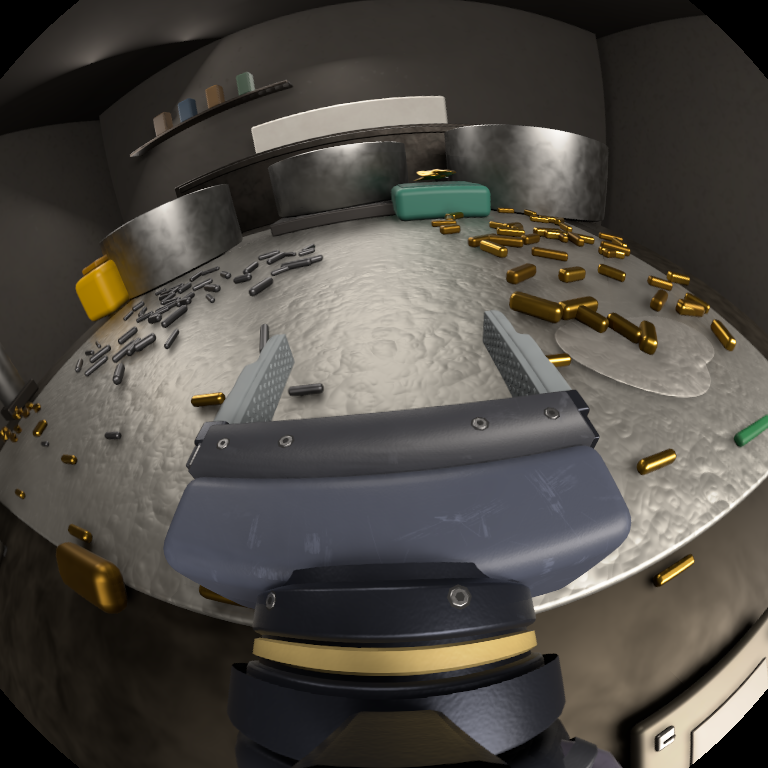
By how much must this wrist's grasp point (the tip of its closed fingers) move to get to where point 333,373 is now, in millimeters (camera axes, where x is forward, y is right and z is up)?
(168, -58, -15)

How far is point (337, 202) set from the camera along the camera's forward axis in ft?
3.501

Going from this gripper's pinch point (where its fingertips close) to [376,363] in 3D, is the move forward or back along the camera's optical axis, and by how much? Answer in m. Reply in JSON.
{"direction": "forward", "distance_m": 0.172}

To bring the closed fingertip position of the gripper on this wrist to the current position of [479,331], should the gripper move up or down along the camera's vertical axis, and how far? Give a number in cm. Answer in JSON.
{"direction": "up", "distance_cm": 4.0}

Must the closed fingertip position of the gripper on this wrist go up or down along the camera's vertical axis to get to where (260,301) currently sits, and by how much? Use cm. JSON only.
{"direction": "up", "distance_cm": 13.8}

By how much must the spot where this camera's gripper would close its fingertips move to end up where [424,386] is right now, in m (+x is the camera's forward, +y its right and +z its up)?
(0.133, 0.040, -0.029)

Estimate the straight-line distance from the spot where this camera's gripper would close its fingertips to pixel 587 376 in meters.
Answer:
0.251

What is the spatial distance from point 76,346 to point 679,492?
1.665 metres

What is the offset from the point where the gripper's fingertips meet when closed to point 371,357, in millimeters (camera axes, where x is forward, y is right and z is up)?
(182, -15, 4)

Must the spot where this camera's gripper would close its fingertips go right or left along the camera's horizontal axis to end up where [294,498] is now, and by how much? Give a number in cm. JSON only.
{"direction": "left", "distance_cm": 2.0}

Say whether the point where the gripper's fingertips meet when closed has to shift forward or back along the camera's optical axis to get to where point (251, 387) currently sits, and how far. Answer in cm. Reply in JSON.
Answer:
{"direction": "back", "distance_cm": 4.2}

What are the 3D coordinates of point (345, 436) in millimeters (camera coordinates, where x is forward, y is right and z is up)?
(73, -10, -13)

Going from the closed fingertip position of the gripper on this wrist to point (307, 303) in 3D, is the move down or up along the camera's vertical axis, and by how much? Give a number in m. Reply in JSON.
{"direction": "up", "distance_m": 0.114}

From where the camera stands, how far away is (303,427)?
3.06 inches

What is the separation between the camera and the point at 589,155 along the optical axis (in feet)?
2.473

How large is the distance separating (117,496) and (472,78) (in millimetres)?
3061

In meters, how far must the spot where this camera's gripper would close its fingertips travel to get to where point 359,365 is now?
0.175

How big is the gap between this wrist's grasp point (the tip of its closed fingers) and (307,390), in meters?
0.164

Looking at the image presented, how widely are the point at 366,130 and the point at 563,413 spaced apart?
2026mm

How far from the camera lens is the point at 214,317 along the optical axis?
52.4cm
